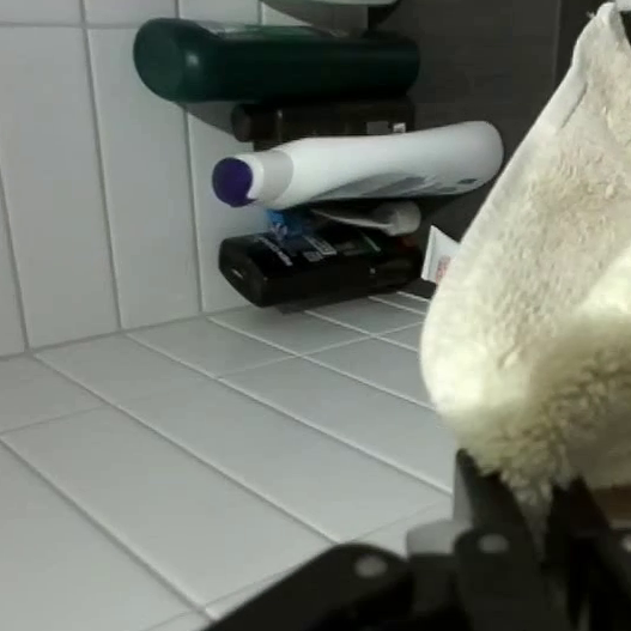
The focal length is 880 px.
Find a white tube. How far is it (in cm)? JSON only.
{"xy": [425, 163], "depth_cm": 61.2}
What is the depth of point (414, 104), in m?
0.737
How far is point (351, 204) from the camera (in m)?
0.693
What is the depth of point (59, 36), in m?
0.601
